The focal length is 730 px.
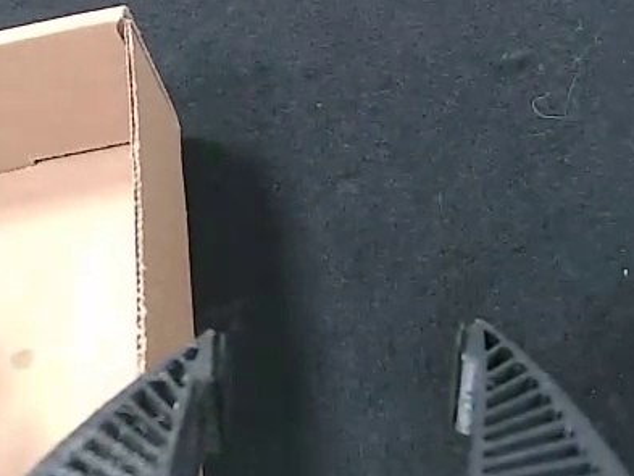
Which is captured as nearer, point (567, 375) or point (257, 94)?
point (567, 375)

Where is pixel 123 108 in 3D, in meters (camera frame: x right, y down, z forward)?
(-0.062, -0.042, 0.236)

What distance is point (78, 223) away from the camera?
0.237 m

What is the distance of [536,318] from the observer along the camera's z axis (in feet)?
0.659

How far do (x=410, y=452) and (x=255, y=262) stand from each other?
72 millimetres

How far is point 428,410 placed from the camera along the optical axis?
0.192m

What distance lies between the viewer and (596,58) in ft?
0.793

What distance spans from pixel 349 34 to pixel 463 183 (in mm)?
74

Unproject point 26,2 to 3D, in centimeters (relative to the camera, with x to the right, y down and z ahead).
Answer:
(-11.7, -9.4, 29.5)

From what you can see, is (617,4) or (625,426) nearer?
(625,426)

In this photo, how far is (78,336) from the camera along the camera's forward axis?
8.53 inches

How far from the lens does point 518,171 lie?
225 mm

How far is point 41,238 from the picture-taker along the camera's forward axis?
0.237 metres

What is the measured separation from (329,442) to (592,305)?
3.15 inches

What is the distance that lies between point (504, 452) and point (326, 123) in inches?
6.11

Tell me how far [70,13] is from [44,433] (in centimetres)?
16.7

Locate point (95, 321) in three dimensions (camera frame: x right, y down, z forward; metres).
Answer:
(-0.067, 0.025, 0.218)

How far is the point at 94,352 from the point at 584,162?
15.7cm

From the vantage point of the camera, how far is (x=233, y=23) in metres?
0.273

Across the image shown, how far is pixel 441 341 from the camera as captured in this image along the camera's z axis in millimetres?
201
